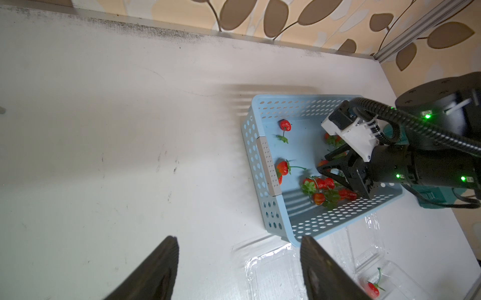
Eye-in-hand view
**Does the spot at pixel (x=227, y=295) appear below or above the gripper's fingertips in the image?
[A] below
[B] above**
[A]

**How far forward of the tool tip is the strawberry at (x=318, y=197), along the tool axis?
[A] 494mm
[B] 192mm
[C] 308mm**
[B]

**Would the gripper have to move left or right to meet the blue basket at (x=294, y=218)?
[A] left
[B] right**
[B]

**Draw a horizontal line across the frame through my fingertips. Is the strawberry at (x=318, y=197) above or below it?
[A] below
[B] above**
[B]

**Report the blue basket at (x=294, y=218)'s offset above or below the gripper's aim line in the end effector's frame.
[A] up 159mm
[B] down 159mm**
[B]

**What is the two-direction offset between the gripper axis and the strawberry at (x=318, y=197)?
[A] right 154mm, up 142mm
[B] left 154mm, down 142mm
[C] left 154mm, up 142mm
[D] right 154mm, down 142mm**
[D]

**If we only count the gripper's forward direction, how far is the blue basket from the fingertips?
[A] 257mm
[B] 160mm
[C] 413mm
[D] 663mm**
[B]

